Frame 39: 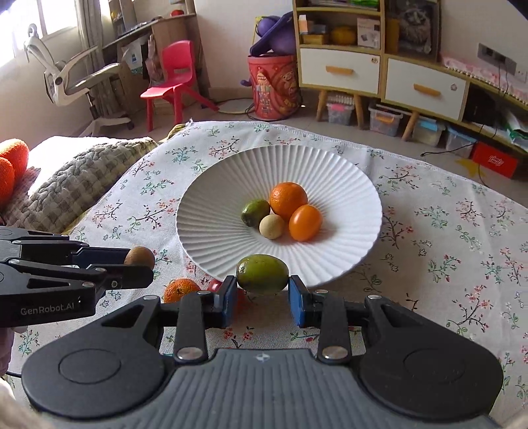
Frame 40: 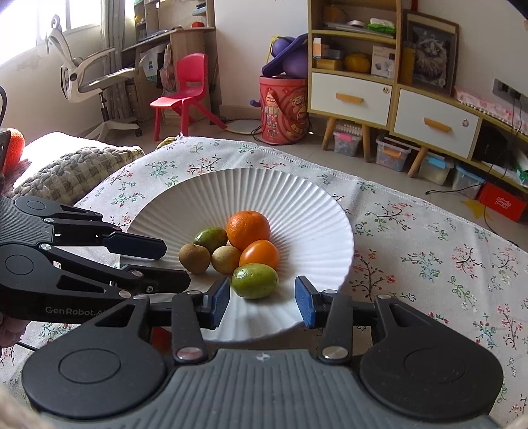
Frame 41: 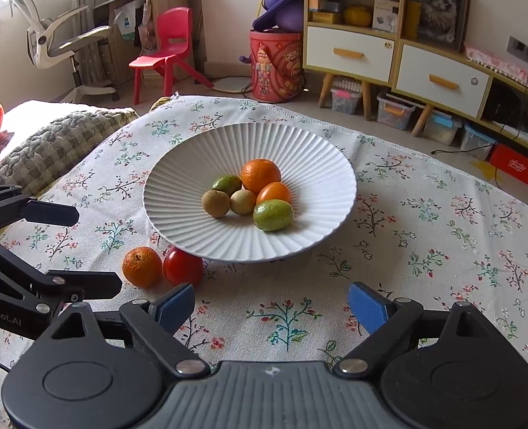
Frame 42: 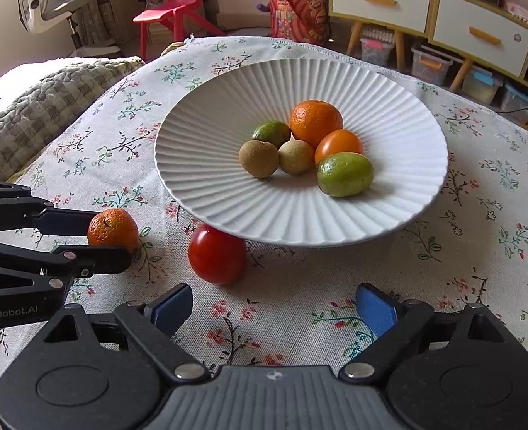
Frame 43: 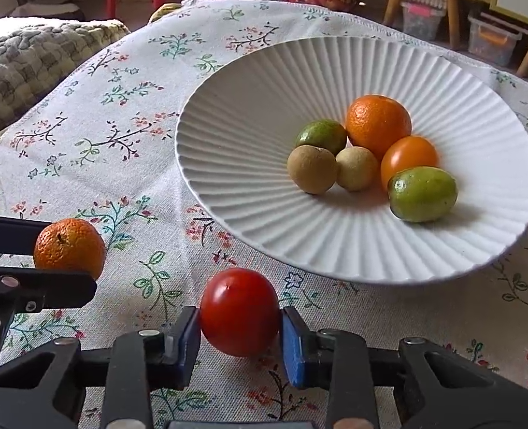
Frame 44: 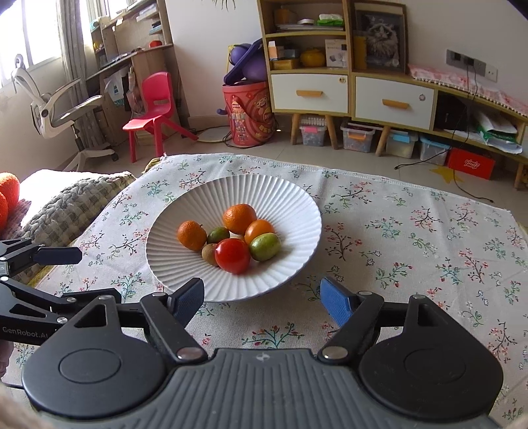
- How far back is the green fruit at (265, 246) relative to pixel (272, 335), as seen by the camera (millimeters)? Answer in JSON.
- {"value_mm": 37}
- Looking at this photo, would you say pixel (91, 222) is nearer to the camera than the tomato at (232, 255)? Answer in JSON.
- {"value": false}
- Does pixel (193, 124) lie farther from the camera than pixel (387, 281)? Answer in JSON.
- {"value": true}
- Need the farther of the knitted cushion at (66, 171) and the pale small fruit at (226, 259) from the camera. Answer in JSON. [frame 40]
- {"value": "knitted cushion"}
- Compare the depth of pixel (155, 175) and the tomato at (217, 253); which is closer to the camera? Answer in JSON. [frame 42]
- {"value": "tomato at (217, 253)"}
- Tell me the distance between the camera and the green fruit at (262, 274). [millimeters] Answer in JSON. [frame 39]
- {"value_mm": 135}
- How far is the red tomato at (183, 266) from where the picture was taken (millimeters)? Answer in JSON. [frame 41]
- {"value_mm": 211}
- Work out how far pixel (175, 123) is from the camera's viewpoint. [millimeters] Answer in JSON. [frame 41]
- {"value_mm": 415}
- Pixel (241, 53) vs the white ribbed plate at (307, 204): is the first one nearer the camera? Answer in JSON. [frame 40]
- {"value": false}
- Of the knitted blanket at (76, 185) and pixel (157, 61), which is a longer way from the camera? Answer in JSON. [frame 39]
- {"value": "pixel (157, 61)"}
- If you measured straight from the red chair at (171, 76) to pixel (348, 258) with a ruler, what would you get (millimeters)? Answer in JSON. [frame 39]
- {"value_mm": 1549}
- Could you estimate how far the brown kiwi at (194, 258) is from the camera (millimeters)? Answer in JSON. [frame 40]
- {"value_mm": 199}
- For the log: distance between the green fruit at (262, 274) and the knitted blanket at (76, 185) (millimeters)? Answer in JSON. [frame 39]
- {"value_mm": 405}
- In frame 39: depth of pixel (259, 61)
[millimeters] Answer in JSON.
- {"value_mm": 1008}
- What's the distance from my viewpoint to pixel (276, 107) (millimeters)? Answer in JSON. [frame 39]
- {"value_mm": 1163}
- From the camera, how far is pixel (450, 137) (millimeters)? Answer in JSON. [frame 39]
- {"value_mm": 850}
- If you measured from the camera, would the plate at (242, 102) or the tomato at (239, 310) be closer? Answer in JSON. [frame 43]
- {"value": "tomato"}
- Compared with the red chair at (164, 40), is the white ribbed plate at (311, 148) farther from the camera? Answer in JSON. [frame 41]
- {"value": false}
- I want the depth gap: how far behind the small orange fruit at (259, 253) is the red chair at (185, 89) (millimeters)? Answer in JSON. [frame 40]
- {"value_mm": 1108}
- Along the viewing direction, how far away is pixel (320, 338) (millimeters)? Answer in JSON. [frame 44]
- {"value_mm": 208}
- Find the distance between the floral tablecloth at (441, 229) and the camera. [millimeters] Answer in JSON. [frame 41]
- {"value_mm": 266}
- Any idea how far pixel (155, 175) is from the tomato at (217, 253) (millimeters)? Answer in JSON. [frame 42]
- {"value_mm": 113}
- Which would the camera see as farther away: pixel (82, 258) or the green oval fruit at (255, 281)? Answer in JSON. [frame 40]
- {"value": "green oval fruit at (255, 281)"}
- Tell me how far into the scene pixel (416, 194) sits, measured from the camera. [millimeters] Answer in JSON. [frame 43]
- {"value_mm": 170}
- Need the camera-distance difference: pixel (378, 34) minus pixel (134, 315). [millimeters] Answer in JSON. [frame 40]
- {"value_mm": 612}
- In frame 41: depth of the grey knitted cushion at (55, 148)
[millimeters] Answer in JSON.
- {"value_mm": 363}
